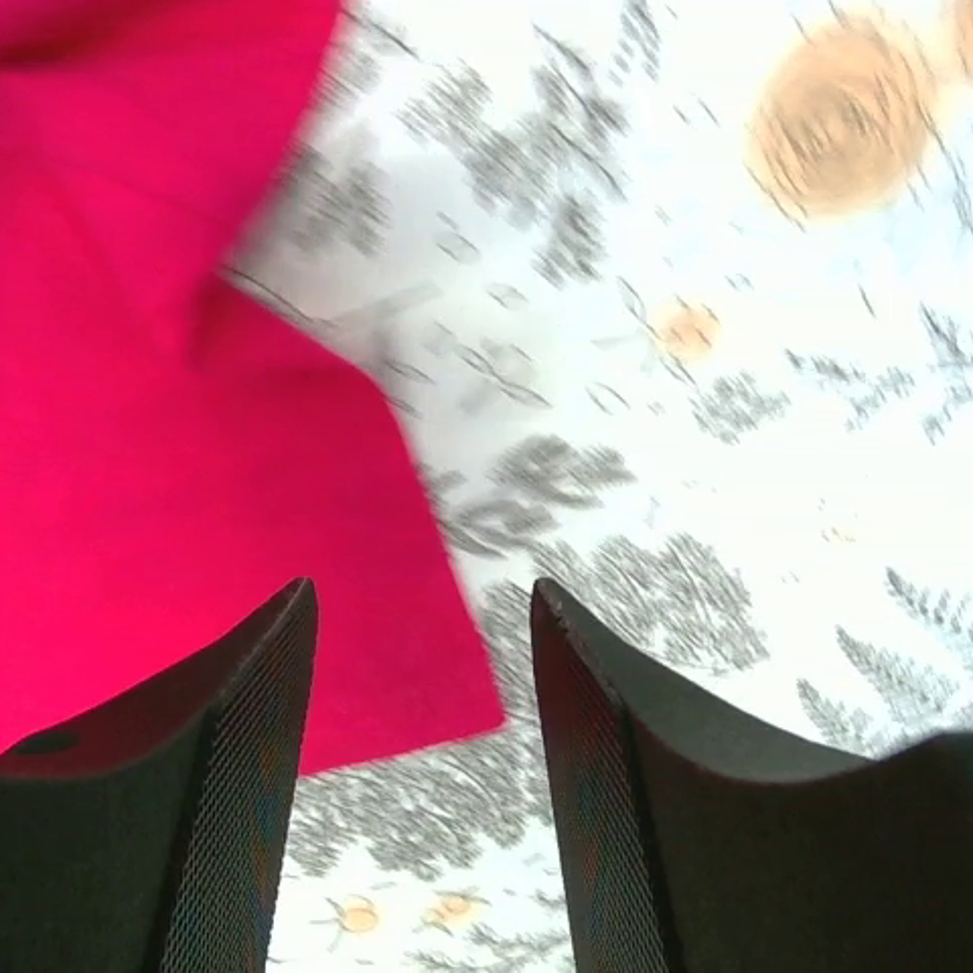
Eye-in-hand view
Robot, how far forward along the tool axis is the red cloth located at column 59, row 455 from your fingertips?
approximately 4.6 centimetres
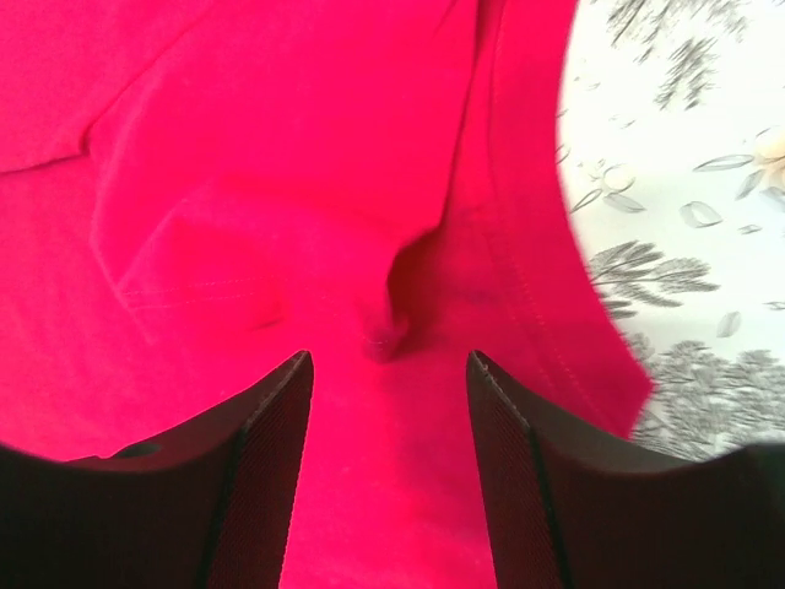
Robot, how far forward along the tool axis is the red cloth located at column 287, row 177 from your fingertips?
approximately 7.5 centimetres
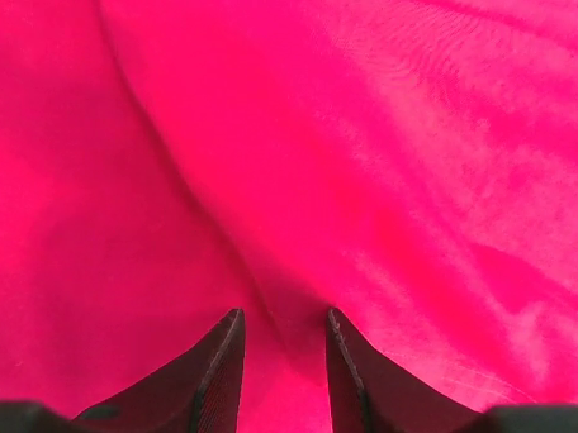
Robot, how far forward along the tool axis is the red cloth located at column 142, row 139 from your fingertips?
approximately 2.6 centimetres
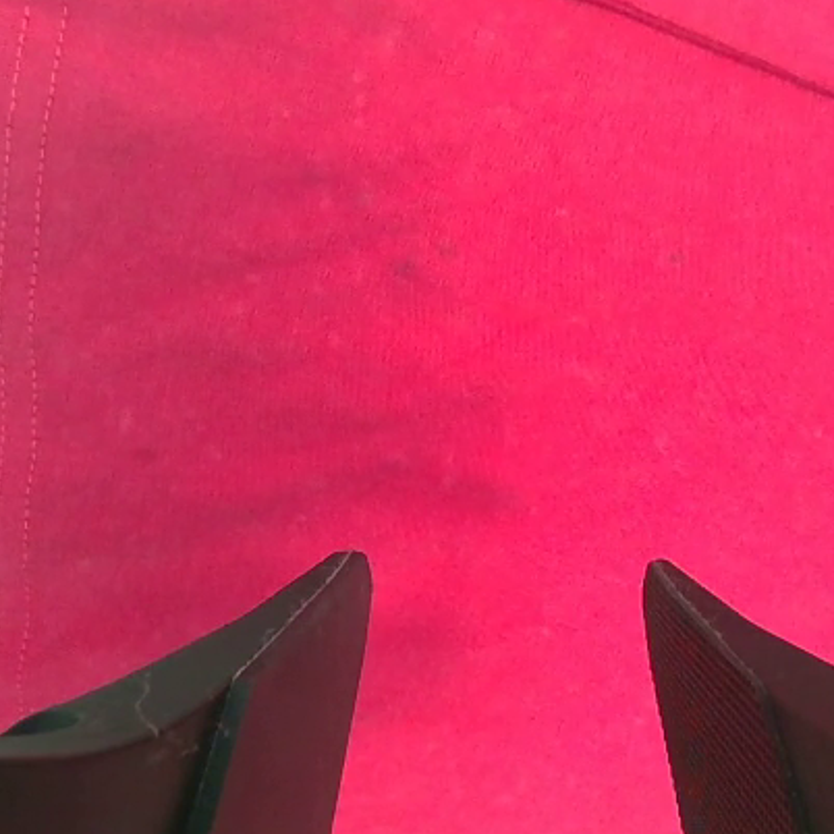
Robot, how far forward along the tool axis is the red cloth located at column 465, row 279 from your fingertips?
approximately 6.6 centimetres
